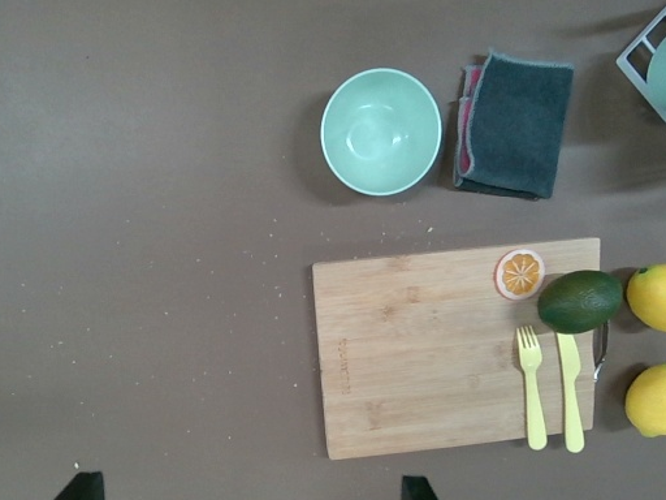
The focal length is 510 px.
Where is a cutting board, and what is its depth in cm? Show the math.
Location: (422, 373)
Endpoints: (454, 251), (472, 443)
Apparent span = sqrt((472 - 454)^2 + (443 - 251)^2) = 193 px
Physical span ≈ 23.7 cm
Depth = focal length * physical span / apparent span = 510 * 23.7 / 193 = 62.6 cm
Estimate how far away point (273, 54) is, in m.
0.528
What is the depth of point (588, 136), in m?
0.560
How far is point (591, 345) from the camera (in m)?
0.598
